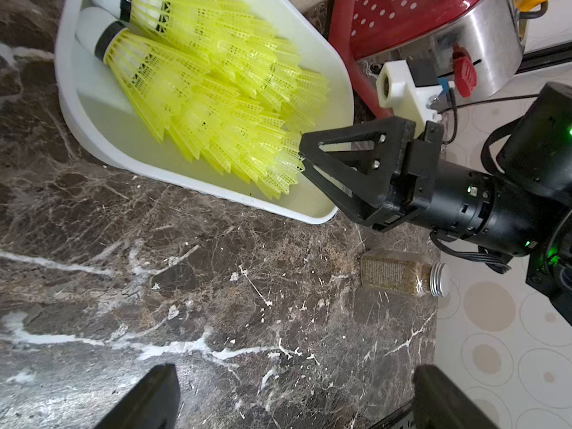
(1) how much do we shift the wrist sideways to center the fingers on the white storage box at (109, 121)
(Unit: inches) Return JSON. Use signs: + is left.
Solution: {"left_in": 5.0}
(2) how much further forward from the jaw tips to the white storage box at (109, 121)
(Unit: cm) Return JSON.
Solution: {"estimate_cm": 14.8}
